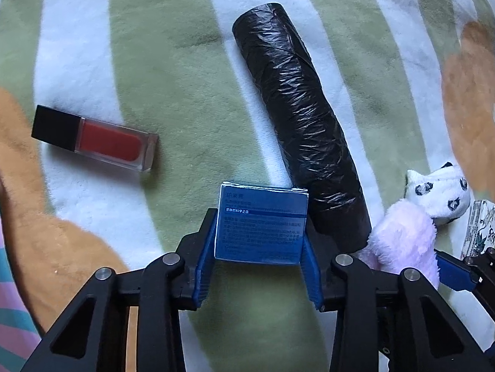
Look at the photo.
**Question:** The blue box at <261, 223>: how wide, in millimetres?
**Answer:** 39 mm.

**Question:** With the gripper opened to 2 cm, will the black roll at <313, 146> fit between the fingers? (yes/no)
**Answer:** No.

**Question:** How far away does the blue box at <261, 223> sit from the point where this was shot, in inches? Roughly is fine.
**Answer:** 4 in.

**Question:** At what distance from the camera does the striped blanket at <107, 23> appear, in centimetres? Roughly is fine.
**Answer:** 11 cm.

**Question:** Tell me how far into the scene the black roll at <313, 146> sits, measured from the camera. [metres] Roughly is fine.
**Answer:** 0.11 m.

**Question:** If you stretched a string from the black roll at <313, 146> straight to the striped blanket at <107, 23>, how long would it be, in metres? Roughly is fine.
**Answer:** 0.15 m.

